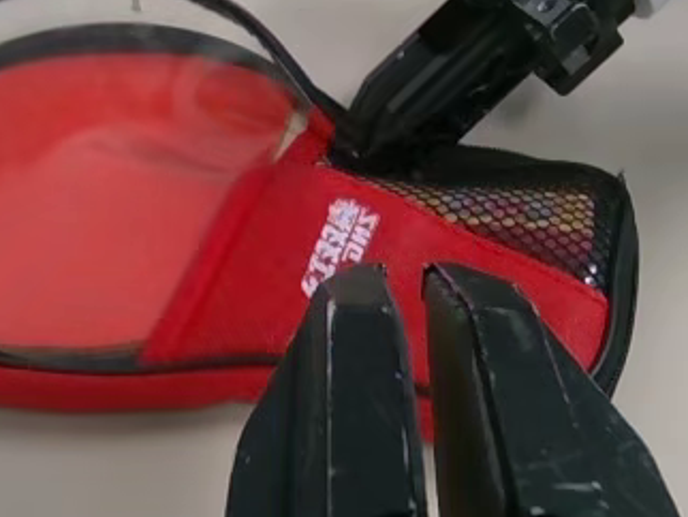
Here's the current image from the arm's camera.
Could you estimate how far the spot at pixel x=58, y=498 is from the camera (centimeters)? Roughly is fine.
The depth is 21 cm.

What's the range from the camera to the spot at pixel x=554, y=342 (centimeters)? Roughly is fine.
It's 8 cm away.

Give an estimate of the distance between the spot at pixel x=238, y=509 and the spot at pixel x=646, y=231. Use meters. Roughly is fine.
About 0.23 m, straight-line.

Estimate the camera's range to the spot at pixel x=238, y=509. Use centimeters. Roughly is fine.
The camera is 7 cm from the spot at pixel x=238, y=509.

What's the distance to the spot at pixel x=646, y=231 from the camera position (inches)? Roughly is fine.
Around 11 in.

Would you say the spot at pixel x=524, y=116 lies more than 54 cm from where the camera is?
no

